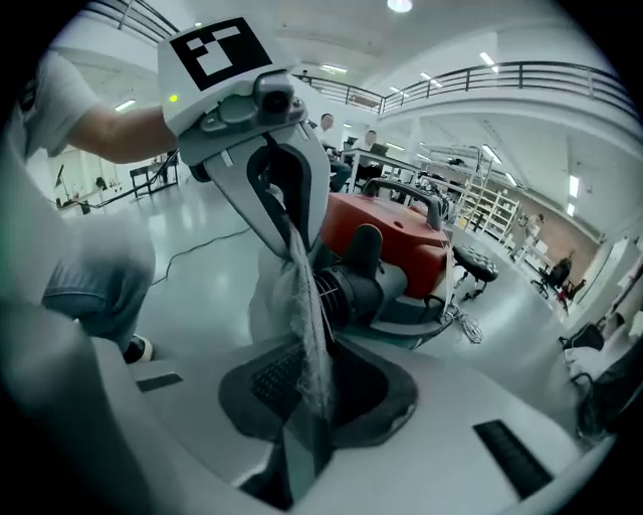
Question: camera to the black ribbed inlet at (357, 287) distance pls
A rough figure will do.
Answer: 13 centimeters

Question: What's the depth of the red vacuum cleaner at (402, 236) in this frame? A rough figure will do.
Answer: 14 centimeters

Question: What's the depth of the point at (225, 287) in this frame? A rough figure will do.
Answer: 59 centimeters

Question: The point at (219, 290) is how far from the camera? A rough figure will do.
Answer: 57 centimeters

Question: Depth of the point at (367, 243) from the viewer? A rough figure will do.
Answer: 13 centimeters

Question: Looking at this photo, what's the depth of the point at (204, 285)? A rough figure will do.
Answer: 57 centimeters

